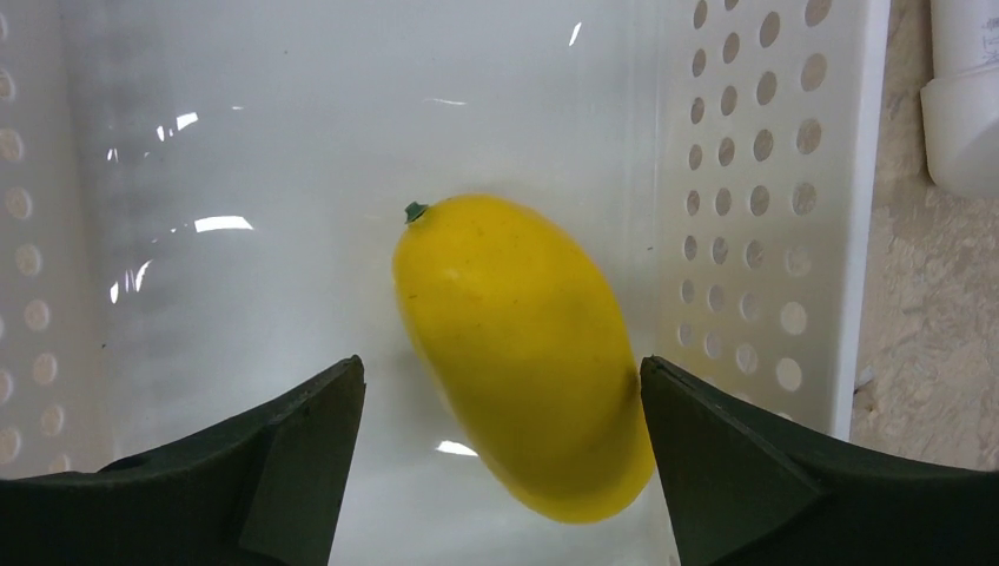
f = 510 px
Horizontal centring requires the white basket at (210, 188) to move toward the right.
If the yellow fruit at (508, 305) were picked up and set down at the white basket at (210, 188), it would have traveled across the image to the left.
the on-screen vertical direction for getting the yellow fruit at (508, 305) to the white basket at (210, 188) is up
